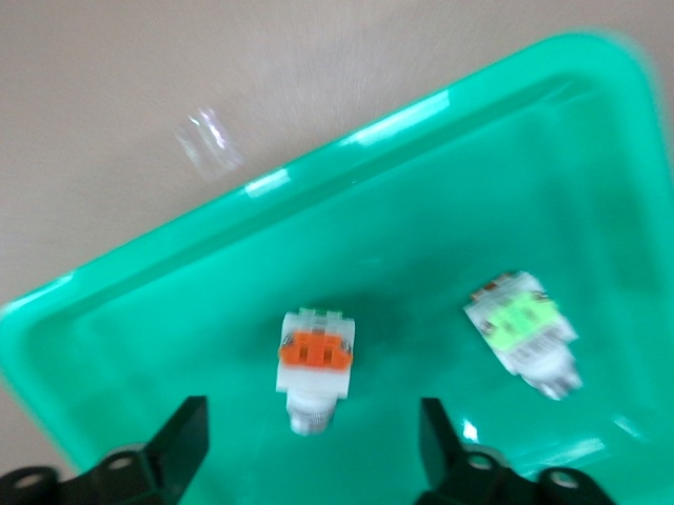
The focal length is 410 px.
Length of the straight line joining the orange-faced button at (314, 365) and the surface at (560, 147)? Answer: That's roughly 16.1 centimetres.
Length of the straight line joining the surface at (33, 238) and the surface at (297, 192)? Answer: That's roughly 15.6 centimetres.
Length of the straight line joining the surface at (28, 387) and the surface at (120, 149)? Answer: That's roughly 12.9 centimetres.
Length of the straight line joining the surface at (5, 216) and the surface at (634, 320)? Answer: That's roughly 34.6 centimetres.
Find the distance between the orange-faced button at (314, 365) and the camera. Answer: It's about 19.8 centimetres away.
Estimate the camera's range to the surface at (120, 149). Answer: Estimated at 20.5 centimetres.
